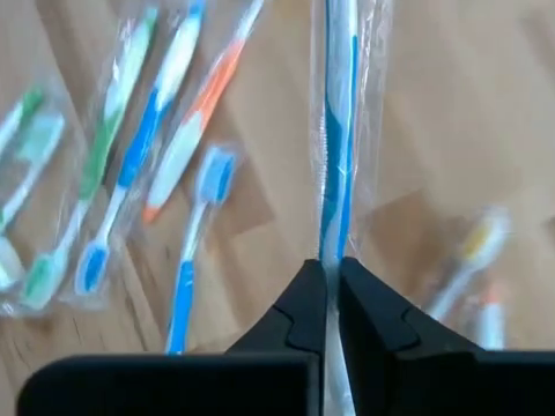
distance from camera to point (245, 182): 8 in
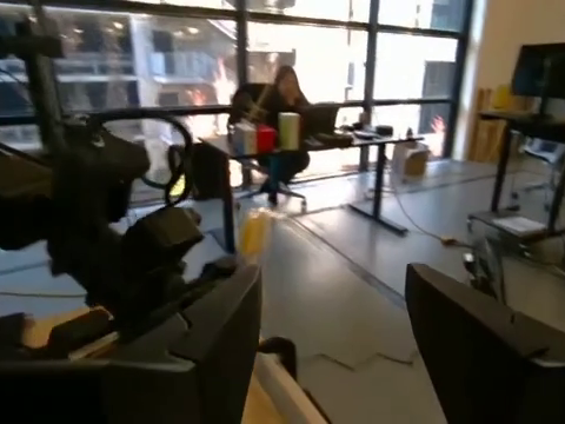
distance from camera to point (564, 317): 81 in
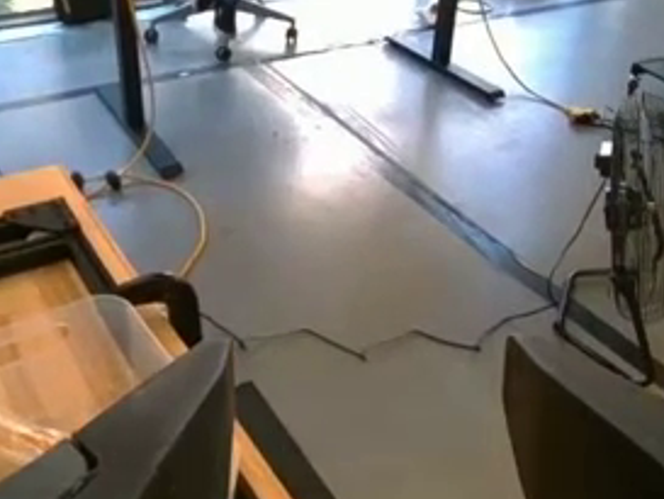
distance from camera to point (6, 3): 144 in
